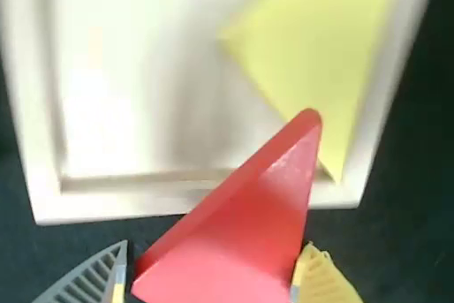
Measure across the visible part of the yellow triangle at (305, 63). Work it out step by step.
Real span: about 5.8 cm
Edges: (221, 37), (367, 83)
Apparent span = sqrt((367 - 221)^2 + (83 - 37)^2) = 153 px
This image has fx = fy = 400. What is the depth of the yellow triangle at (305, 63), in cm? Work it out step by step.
Depth = focal length * real span / apparent span = 400 * 5.8 / 153 = 15.2 cm
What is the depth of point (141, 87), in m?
0.144
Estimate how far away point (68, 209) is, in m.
0.161
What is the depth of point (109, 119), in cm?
14.8
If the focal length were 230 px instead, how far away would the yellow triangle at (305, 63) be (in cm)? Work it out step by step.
Depth = focal length * real span / apparent span = 230 * 5.8 / 153 = 8.7 cm
